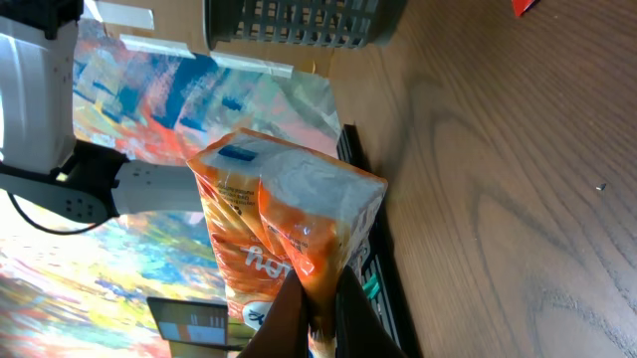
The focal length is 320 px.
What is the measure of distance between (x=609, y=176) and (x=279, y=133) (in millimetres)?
979

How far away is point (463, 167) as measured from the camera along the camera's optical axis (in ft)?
0.993

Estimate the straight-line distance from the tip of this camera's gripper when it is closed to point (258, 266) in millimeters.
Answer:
21

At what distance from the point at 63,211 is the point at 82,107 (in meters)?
0.753

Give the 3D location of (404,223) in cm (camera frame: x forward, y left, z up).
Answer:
(40.0, -11.0, -5.6)

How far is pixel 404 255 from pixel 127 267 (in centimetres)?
146.2

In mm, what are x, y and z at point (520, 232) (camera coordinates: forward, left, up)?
(232, -148, -40)

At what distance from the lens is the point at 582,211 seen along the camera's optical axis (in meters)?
0.191

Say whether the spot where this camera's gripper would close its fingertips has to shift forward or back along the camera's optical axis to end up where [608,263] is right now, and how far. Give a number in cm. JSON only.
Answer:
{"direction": "forward", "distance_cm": 7.9}

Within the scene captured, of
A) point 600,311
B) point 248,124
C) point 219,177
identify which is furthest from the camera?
point 248,124

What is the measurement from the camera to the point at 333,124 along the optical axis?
3.588 ft

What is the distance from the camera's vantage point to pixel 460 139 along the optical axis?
0.312m

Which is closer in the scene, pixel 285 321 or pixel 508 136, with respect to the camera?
pixel 285 321

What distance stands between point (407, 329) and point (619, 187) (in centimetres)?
26.1

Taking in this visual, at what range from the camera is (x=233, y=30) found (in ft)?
1.504

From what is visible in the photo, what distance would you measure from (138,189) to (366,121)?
0.376m

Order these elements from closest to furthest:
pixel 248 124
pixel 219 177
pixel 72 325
pixel 219 177 → pixel 248 124 → pixel 72 325

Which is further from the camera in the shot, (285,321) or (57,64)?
(57,64)

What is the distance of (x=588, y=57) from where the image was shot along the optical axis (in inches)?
7.79

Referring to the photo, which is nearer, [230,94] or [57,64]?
[57,64]

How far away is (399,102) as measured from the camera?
455mm

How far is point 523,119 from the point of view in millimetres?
240

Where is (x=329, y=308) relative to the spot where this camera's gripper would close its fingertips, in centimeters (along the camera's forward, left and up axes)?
(-1.4, -0.4, 0.2)

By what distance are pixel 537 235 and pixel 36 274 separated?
1880 millimetres

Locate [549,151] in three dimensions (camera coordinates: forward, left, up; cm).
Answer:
(21.6, -15.8, 1.8)

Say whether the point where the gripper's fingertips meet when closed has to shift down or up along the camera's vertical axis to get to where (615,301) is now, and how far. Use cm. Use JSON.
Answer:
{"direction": "down", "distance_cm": 3.1}

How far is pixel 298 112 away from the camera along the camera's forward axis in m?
1.058
